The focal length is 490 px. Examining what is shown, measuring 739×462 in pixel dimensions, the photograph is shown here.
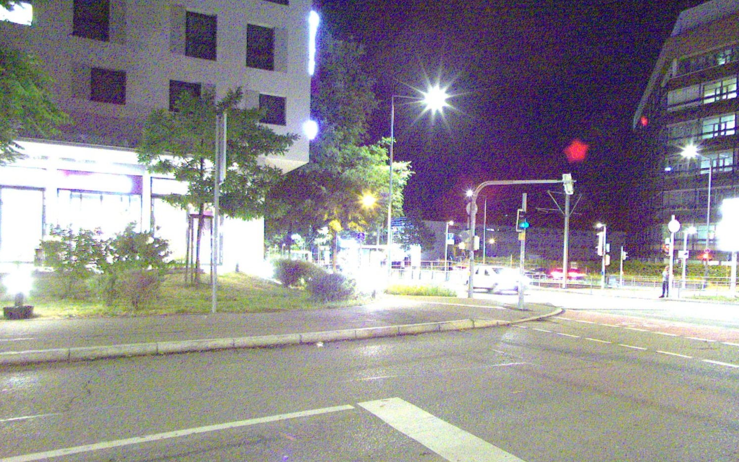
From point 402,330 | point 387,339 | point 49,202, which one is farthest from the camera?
point 49,202

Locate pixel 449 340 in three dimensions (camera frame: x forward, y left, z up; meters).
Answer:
(8.32, -1.37, -1.80)

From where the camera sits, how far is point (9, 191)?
58.1 feet

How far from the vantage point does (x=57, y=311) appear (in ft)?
27.6

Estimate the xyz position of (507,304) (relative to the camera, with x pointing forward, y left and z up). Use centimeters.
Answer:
(1441, -408, -211)

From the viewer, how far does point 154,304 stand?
9500mm

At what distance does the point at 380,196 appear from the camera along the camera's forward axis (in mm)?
30806

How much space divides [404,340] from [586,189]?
3526 cm

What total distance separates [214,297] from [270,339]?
4258mm

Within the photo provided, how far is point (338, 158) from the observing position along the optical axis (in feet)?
117

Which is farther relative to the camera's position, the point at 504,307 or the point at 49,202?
the point at 49,202

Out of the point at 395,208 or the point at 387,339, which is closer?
the point at 387,339

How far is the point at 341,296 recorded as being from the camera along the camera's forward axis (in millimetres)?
12372

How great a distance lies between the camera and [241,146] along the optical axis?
1437 centimetres

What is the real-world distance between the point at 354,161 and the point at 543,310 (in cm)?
2034

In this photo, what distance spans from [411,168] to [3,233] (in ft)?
80.5

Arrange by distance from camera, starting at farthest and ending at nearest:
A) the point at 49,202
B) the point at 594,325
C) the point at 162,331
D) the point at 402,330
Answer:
the point at 49,202
the point at 594,325
the point at 402,330
the point at 162,331

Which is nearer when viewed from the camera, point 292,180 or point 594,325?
point 594,325

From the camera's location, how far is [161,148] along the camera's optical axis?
1704 cm

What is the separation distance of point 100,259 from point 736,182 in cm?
6234

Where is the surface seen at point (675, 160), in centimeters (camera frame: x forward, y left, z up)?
(5873, -3614, 798)

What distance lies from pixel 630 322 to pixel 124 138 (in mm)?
16235

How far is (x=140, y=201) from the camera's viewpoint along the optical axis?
1942 cm
